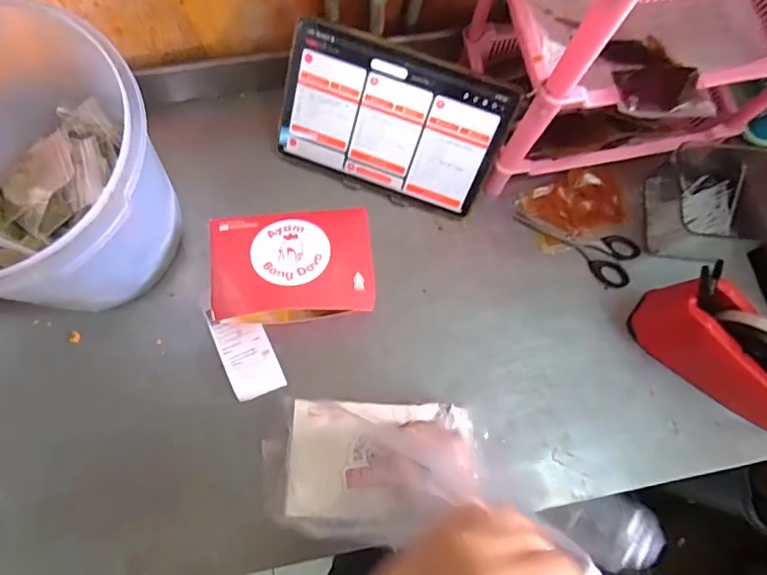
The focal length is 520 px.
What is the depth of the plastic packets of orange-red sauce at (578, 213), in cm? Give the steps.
Edges: (517, 215), (622, 191)
True size across the line of sight ≈ 13.8 cm
Apparent size = √((622 - 517)² + (215 - 191)²) = 108 px
Distance from the camera = focal length · true size / apparent size = 520 · 13.8 / 108 = 66.4 cm
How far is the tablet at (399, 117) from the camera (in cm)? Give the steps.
Edges: (286, 78), (498, 151)
True size across the line of sight ≈ 26.2 cm
Apparent size = √((498 - 286)² + (151 - 78)²) = 224 px
Distance from the camera = focal length · true size / apparent size = 520 · 26.2 / 224 = 60.8 cm
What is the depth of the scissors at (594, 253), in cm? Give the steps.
Edges: (519, 213), (620, 289)
True size across the line of sight ≈ 15.9 cm
Apparent size = √((620 - 519)² + (289 - 213)²) = 126 px
Distance from the camera = focal length · true size / apparent size = 520 · 15.9 / 126 = 65.6 cm
